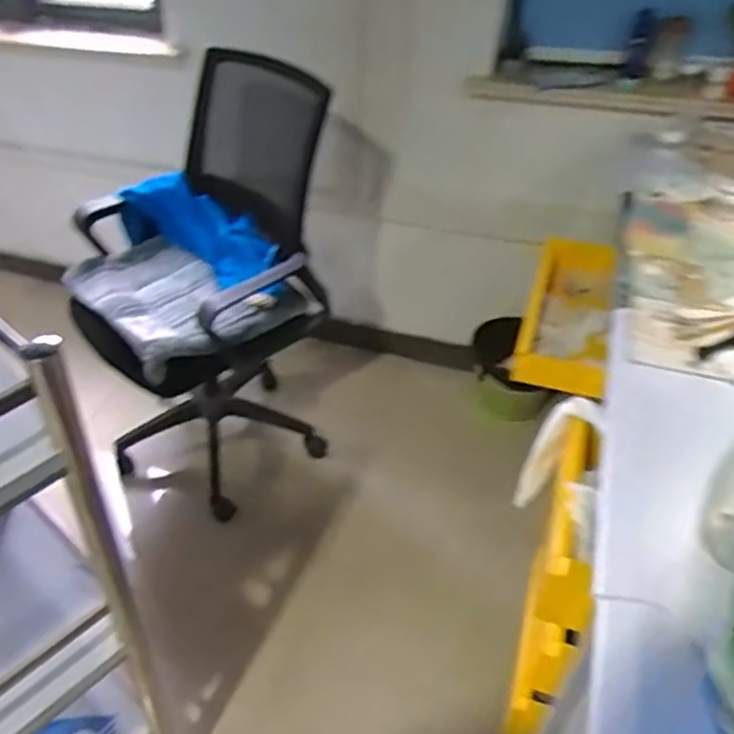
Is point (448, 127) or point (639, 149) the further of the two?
point (448, 127)

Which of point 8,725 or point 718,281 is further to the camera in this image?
point 718,281

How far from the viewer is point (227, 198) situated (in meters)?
1.785

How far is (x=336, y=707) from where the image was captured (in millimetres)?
1409

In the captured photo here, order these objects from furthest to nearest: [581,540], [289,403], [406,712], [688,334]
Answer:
[289,403]
[406,712]
[688,334]
[581,540]

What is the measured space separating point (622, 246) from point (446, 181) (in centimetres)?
73.9

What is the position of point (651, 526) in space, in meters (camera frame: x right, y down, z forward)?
(0.307, 0.175, 0.840)

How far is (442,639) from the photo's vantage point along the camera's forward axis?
4.853ft

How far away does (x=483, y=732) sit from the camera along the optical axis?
1348mm

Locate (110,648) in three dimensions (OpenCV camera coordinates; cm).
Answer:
(-36.2, 39.6, 96.7)

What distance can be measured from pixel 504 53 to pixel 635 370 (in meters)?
1.031

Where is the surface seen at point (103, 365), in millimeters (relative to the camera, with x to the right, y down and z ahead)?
(-720, -5, 1860)

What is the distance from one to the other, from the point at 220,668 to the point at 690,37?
1701 mm

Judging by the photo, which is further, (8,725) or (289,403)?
(289,403)

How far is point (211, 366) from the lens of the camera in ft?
5.009

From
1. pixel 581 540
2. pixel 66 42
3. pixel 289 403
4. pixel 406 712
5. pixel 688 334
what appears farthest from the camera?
pixel 66 42

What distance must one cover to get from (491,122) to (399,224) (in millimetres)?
353

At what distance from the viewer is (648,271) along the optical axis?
116.7 centimetres

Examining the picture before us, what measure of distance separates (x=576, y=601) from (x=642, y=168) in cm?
96.3

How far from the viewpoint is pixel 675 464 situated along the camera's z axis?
0.944m

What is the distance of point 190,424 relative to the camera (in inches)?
74.23

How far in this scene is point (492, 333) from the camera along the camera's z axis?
79.31 inches

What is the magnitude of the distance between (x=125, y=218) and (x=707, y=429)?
1426 mm
